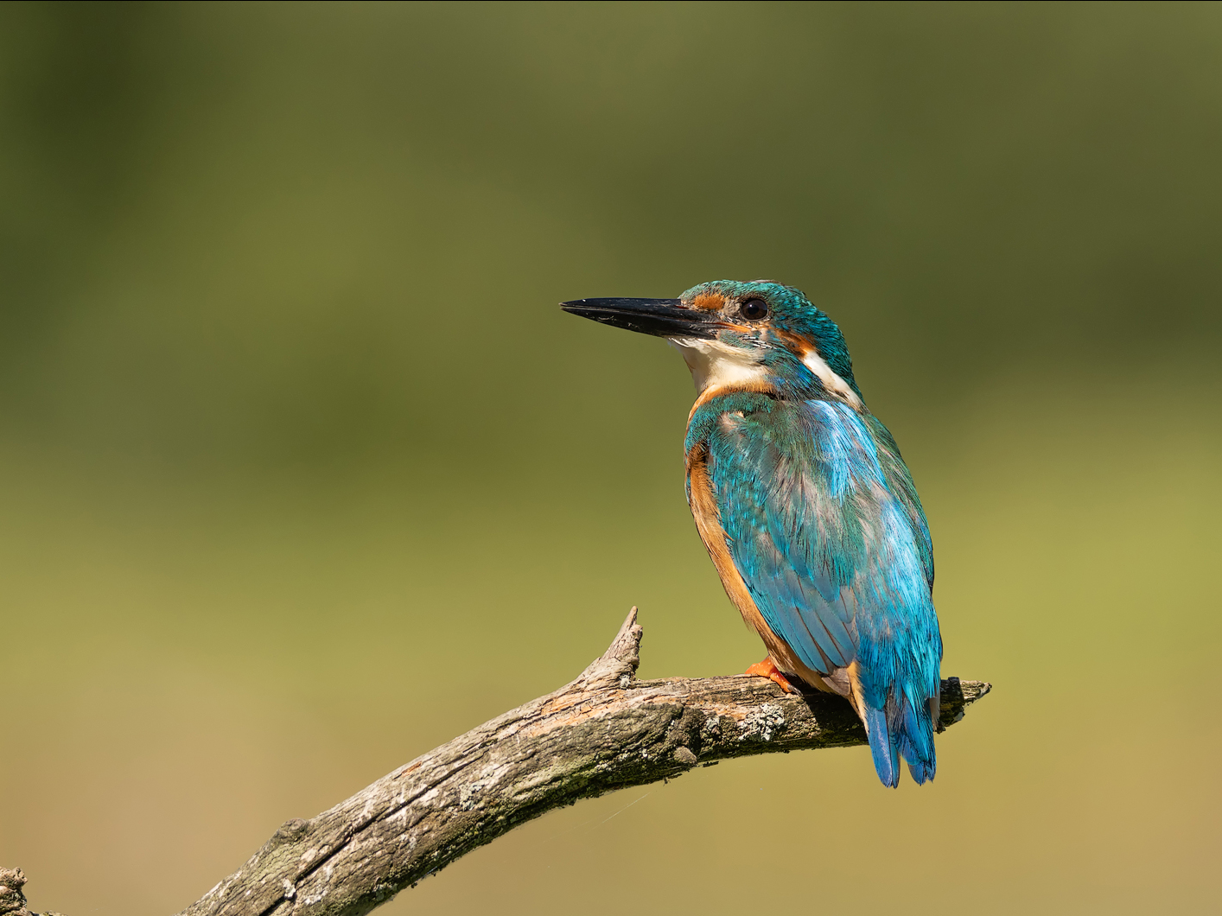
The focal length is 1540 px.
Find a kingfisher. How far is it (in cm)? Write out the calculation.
Pixel: (805, 505)
Opposite edges: (704, 283), (927, 779)
Size in pixels = √((927 - 704)² + (779 - 283)²) = 544 px
True size ≈ 13.0 cm
Distance from the camera = focal length × true size / size in pixels = 1540 × 13.0 / 544 = 36.8 cm
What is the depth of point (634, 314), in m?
0.40
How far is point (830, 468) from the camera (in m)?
0.37
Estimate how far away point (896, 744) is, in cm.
33.8
